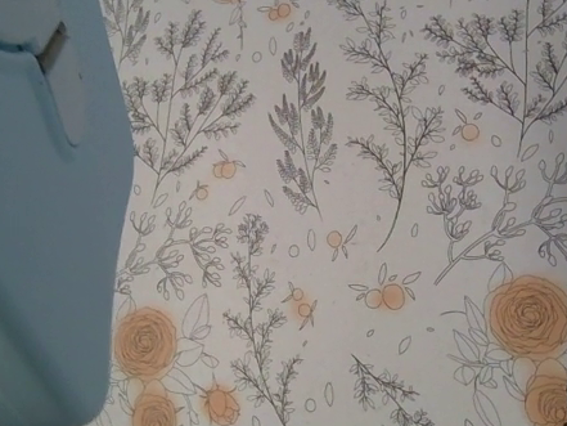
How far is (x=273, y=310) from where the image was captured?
0.966ft

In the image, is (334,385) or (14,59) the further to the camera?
(334,385)

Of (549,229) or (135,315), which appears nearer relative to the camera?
(549,229)

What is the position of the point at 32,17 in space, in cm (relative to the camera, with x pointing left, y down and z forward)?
(3.4, -2.6, 7.4)

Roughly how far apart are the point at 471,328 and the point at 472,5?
171 millimetres

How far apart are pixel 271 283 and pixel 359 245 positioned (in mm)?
51

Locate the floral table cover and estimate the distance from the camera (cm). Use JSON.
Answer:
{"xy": [478, 93], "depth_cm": 28.3}

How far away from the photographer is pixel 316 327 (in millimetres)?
286

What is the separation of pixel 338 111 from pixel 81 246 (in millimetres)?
236

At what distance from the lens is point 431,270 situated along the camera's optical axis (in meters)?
0.275

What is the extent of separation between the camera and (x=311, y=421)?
0.279 m

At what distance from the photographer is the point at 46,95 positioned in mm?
78

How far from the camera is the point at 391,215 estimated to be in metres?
0.285

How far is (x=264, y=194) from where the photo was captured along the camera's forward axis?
0.307 metres

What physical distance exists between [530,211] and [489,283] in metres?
0.041

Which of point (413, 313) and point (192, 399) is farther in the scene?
point (192, 399)

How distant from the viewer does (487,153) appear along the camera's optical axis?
27.6 cm

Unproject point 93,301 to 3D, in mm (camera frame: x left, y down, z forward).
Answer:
(28, 13, 83)
